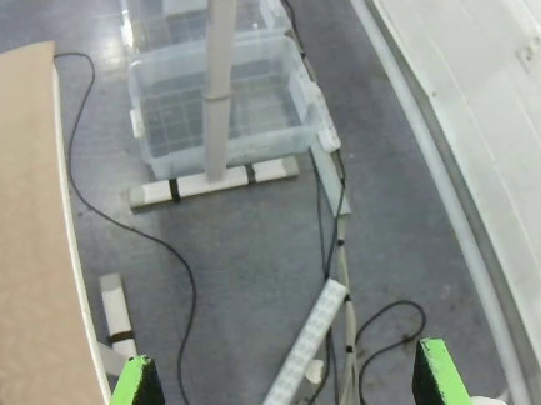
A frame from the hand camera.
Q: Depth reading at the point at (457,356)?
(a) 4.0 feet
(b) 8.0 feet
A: a
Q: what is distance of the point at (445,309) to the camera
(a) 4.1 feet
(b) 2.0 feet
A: a
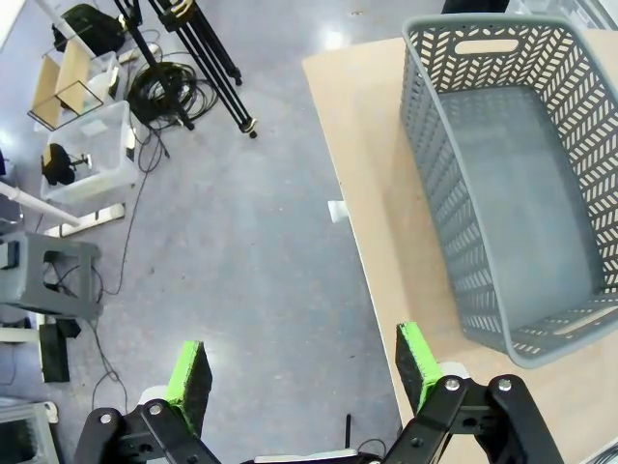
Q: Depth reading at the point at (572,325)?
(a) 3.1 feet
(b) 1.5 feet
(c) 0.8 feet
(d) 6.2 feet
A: c
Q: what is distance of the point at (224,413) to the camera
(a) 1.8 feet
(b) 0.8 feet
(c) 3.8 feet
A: c
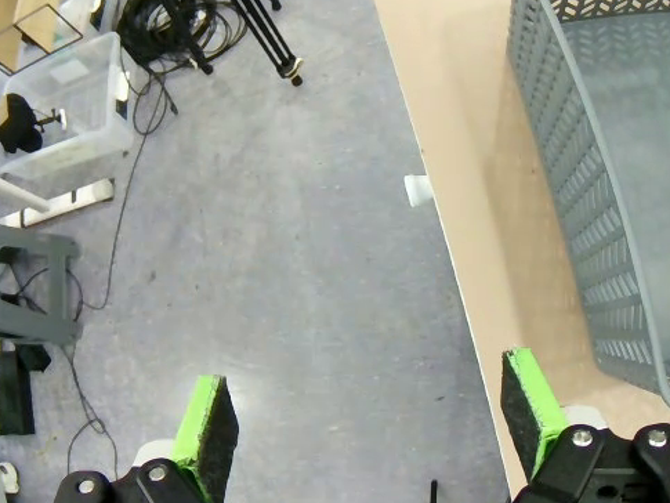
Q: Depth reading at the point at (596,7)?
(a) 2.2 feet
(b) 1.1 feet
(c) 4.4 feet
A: b
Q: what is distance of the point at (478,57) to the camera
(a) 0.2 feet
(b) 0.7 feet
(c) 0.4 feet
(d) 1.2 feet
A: d
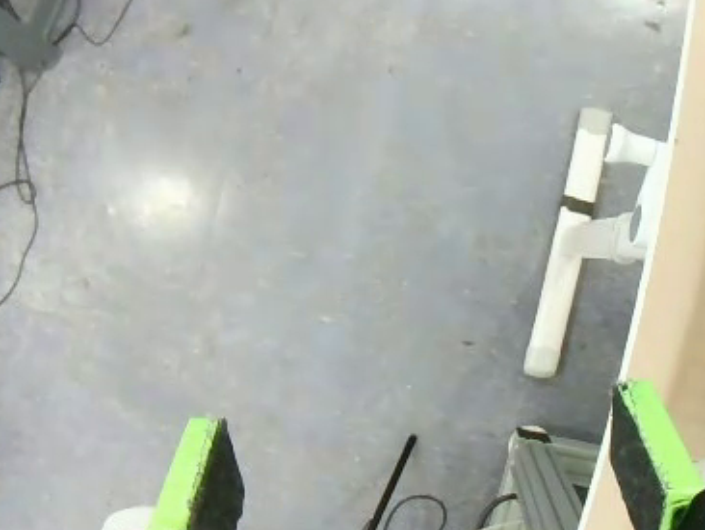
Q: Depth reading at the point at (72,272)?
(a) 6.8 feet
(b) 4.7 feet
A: b
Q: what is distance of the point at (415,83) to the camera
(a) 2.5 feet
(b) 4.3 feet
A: b
